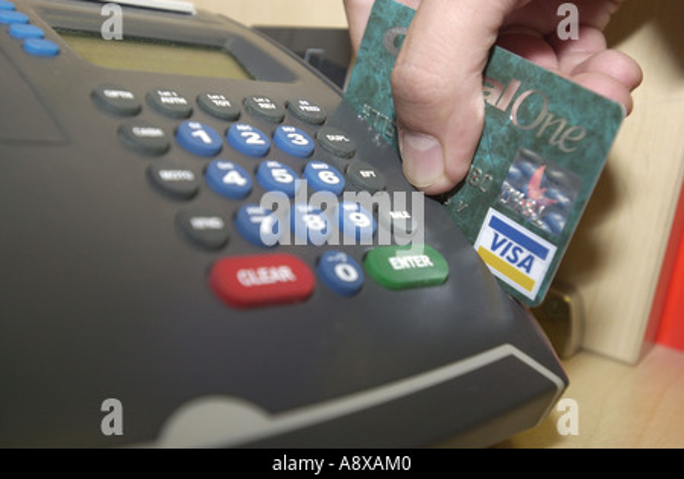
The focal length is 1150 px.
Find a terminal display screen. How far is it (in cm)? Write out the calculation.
Position in the image: (155, 55)
Opposite edges: (58, 32), (253, 76)
Span in the image = √((253 - 58)² + (76 - 32)²) = 200 px
Physical span ≈ 5.9 cm
Depth = focal length · physical span / span in the image = 1150 · 5.9 / 200 = 33.9 cm
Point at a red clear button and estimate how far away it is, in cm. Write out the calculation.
Position in the image: (262, 280)
Opposite edges: (210, 280), (315, 280)
Span in the image = 315 - 210 = 105 px
Physical span ≈ 2.4 cm
Depth = focal length · physical span / span in the image = 1150 · 2.4 / 105 = 26.3 cm
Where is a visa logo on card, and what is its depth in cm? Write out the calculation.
Position in the image: (514, 253)
Opposite edges: (484, 222), (541, 283)
Span in the image = √((541 - 484)² + (283 - 222)²) = 83 px
Physical span ≈ 2.2 cm
Depth = focal length · physical span / span in the image = 1150 · 2.2 / 83 = 30.5 cm
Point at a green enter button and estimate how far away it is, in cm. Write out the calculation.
Position in the image: (406, 266)
Opposite edges: (364, 265), (447, 269)
Span in the image = √((447 - 364)² + (269 - 265)²) = 83 px
Physical span ≈ 2.1 cm
Depth = focal length · physical span / span in the image = 1150 · 2.1 / 83 = 29.1 cm
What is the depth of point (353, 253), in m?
0.284
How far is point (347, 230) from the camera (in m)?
0.288
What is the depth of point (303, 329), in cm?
25.7
